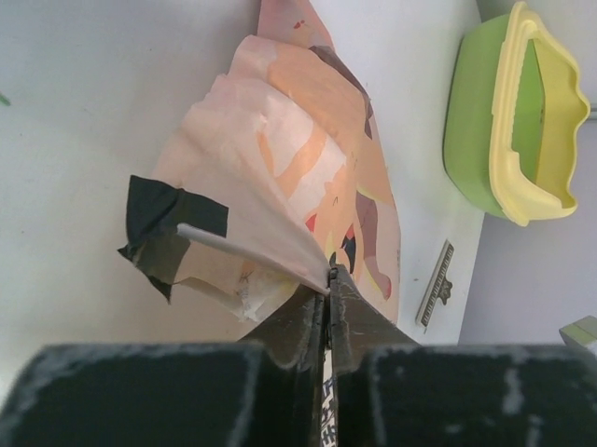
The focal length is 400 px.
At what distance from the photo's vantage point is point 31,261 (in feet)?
0.584

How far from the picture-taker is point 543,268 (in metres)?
0.759

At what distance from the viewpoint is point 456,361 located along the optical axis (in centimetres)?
3.2

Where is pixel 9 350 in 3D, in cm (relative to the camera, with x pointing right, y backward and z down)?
(-11.9, -17.5, 5.3)

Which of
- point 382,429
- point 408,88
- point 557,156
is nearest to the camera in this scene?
point 382,429

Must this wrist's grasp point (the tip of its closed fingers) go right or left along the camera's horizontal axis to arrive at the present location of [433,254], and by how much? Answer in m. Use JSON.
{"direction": "right", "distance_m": 0.188}

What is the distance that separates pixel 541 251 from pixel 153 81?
2.645 feet

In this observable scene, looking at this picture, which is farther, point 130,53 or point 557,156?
point 557,156

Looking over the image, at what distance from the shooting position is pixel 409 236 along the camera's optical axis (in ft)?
1.625

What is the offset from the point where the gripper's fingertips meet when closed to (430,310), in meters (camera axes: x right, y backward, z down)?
(0.179, -0.414, 0.107)

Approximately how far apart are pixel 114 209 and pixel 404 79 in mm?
350

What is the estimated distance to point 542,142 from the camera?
751 mm

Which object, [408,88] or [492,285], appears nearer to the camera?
[408,88]

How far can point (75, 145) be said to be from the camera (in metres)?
0.186

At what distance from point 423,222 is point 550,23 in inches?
16.88

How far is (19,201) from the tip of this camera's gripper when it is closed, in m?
0.130

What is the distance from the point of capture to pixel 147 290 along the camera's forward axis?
8.73 inches

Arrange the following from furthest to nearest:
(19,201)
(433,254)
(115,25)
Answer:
(433,254)
(115,25)
(19,201)

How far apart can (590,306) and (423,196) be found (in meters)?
0.453

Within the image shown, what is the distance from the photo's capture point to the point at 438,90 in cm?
52.3

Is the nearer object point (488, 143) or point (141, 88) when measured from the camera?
point (141, 88)

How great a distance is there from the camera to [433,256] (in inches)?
22.72

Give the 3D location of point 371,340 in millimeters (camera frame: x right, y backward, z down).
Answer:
(15, -79, 23)

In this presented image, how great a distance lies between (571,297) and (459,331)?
0.726ft

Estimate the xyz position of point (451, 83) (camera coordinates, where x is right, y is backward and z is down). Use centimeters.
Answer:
(22.2, -56.2, -20.3)

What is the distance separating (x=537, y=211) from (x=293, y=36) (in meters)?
0.541

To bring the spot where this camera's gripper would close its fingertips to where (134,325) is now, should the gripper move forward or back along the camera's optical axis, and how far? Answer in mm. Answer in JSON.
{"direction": "forward", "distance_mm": 69}
